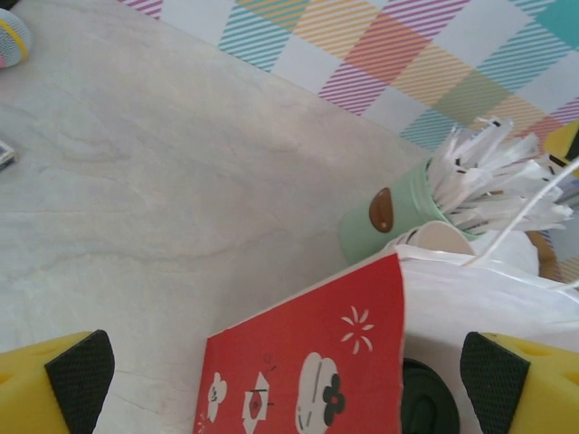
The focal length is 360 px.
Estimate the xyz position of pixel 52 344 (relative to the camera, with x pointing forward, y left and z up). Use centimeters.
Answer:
(8.1, 5.3, -2.9)

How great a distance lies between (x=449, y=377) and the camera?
335 mm

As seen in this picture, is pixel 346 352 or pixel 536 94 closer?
pixel 346 352

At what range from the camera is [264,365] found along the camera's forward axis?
0.758ft

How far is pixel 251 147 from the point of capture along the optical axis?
0.49 m

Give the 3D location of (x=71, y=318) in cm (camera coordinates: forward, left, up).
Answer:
(31.1, 18.9, -8.9)

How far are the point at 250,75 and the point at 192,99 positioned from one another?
0.12 metres

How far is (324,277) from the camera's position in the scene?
453 millimetres

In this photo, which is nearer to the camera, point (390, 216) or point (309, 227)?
point (390, 216)

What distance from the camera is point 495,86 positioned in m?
0.55

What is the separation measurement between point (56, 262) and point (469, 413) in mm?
397

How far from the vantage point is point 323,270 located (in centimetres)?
45.6

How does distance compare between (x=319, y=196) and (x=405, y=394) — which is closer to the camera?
(x=405, y=394)

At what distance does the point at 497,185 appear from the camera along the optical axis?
1.168 feet

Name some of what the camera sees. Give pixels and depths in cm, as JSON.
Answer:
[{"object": "coffee", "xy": [422, 409], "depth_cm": 28.6}]

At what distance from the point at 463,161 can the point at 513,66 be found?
24.8 centimetres

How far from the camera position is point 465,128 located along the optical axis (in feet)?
2.07

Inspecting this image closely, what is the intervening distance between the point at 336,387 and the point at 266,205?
31.1 cm
